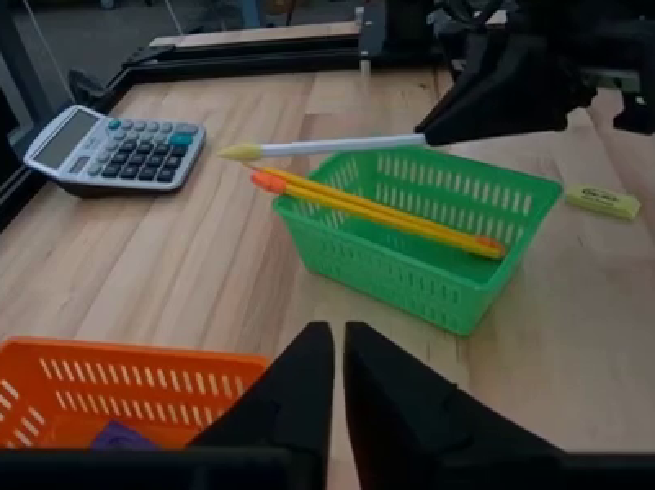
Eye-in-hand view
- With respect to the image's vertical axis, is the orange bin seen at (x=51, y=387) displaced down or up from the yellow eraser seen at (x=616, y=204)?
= down
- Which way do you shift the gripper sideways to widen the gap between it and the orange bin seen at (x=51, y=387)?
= right
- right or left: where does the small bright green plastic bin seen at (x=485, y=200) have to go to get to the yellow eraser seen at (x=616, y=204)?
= right
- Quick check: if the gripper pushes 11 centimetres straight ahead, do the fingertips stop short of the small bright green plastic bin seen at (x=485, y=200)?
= Yes
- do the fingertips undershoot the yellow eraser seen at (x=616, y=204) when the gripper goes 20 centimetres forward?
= Yes
